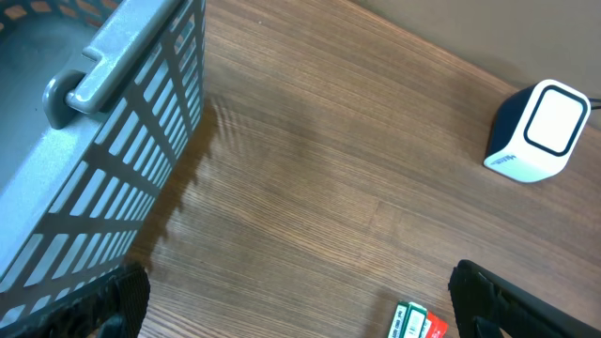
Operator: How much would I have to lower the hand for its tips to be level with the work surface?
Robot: 291 millimetres
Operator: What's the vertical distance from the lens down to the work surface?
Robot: 390 millimetres
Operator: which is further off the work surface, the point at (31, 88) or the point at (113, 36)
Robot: the point at (113, 36)
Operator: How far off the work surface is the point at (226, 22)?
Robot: 0 millimetres
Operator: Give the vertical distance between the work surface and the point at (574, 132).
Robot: 73 millimetres
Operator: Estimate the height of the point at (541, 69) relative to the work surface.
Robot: 38 millimetres
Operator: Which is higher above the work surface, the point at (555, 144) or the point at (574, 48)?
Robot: the point at (574, 48)
